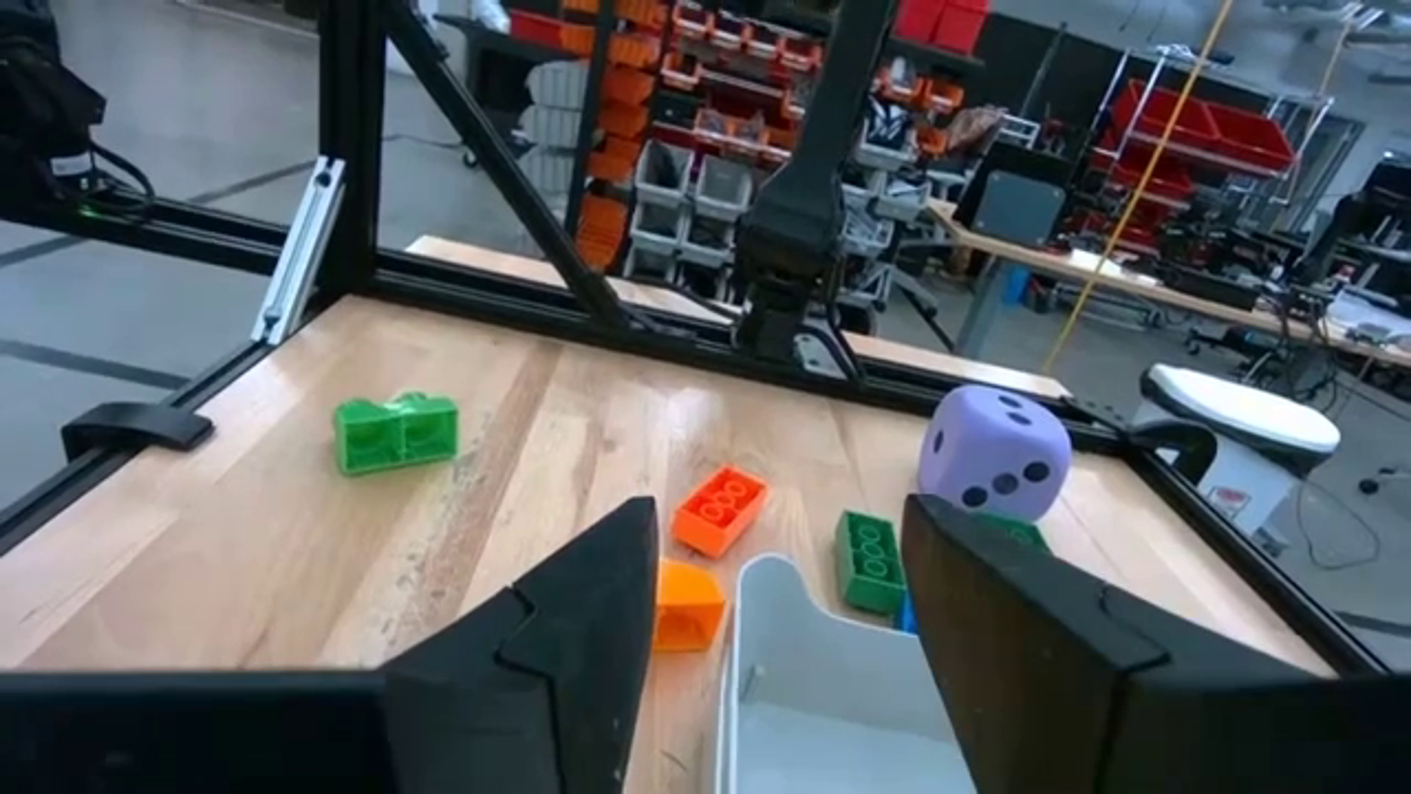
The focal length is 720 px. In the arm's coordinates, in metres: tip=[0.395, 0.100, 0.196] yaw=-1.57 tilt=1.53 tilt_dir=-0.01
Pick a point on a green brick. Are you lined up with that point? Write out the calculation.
Green brick: pixel (400, 433)
Spot straight below the gripper: below the image
Error right in the image ≈ -0.159 m
Error up in the image ≈ 0.266 m
Image right, in the arm's axes = (cos(yaw), sin(yaw)) = (cos(-1.57), sin(-1.57)) = (0.001, -1.000)
Image up, in the arm's axes = (-sin(yaw), cos(yaw)) = (1.000, 0.001)
Move = error right · image right + error up · image up = -0.159 · (0.001, -1.000) + 0.266 · (1.000, 0.001) = (0.266, 0.159) m
Target = tip + move = (0.395, 0.100) + (0.266, 0.159) = (0.661, 0.259) m
Distance to move = √(0.266² + 0.159²) = 0.310 m
Lined up (within 0.02 m)? 0.310 ≥ 0.02, so no
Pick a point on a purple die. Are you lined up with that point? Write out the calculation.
Purple die: pixel (997, 453)
Spot straight below the gripper: below the image
Error right in the image ≈ 0.211 m
Error up in the image ≈ 0.334 m
Image right, in the arm's axes = (cos(yaw), sin(yaw)) = (cos(-1.57), sin(-1.57)) = (0.001, -1.000)
Image up, in the arm's axes = (-sin(yaw), cos(yaw)) = (1.000, 0.001)
Move = error right · image right + error up · image up = 0.211 · (0.001, -1.000) + 0.334 · (1.000, 0.001) = (0.334, -0.211) m
Target = tip + move = (0.395, 0.100) + (0.334, -0.211) = (0.729, -0.111) m
Distance to move = √(0.334² + (-0.211)²) = 0.395 m
Lined up (within 0.02 m)? 0.395 ≥ 0.02, so no
